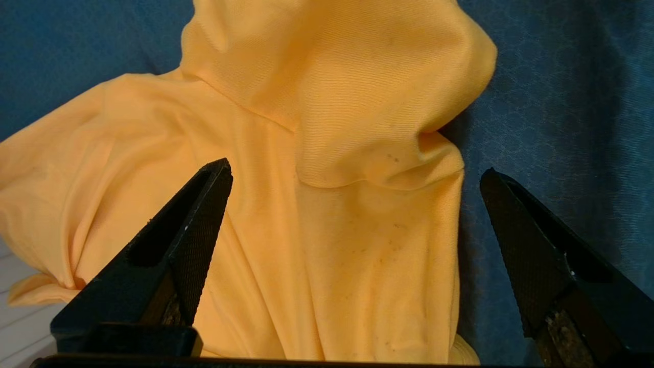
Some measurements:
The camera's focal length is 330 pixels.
Could you work out the distance between the cloth at (348, 128) and the spot at pixel (237, 174) (cm)? Leave out the unit.
8.5

Depth to the spot at pixel (389, 299), please. (in cm) Leave out the unit.
16.1

How much deeper does the spot at pixel (389, 220) sit in the image than the cloth at (348, 128) (cm)? Leave out the unit.
2.7

